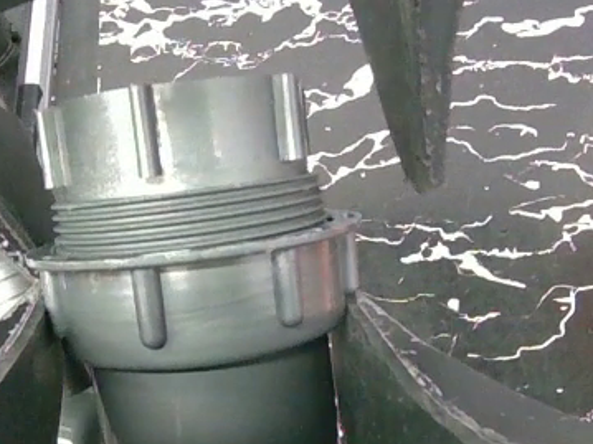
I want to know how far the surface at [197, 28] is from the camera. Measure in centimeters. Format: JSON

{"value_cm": 45.1}

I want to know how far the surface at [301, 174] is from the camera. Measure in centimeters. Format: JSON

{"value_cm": 12.0}

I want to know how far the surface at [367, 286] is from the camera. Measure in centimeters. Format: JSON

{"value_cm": 36.0}

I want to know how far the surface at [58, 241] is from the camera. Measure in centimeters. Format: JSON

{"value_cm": 11.5}

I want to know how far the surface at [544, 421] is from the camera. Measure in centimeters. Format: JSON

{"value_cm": 7.7}

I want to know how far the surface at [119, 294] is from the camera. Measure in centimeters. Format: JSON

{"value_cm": 10.6}

